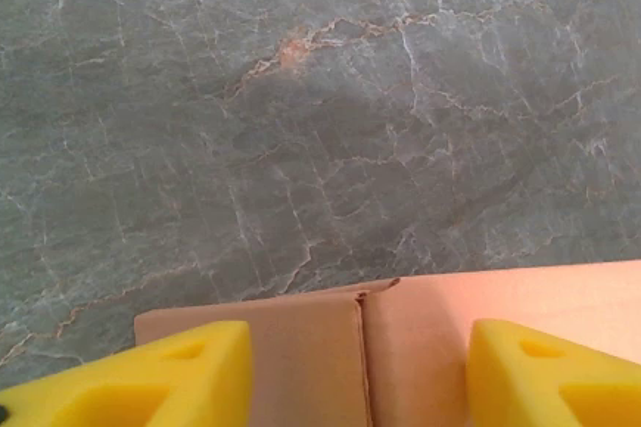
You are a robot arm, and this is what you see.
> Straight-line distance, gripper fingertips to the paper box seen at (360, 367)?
0.6cm from the fingertips.
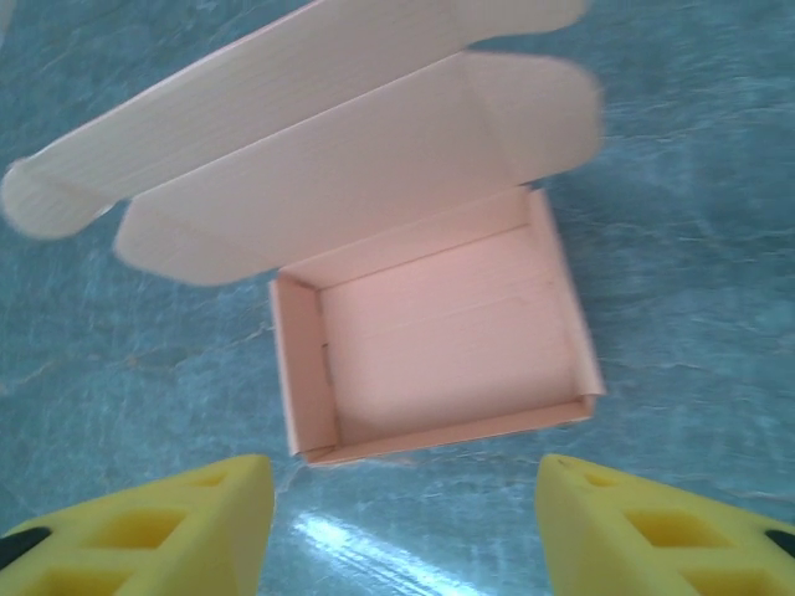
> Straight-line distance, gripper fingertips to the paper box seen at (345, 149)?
12.7cm from the fingertips.
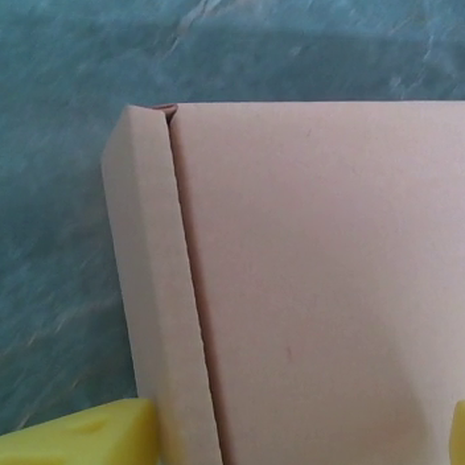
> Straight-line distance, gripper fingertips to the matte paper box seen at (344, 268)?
2.9cm from the fingertips.
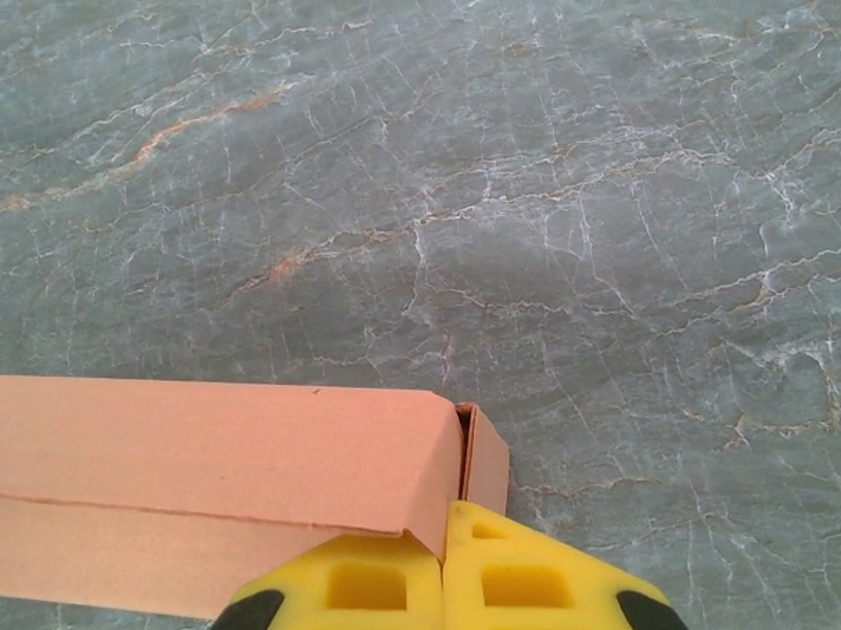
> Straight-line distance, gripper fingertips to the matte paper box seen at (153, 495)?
4.8cm from the fingertips.
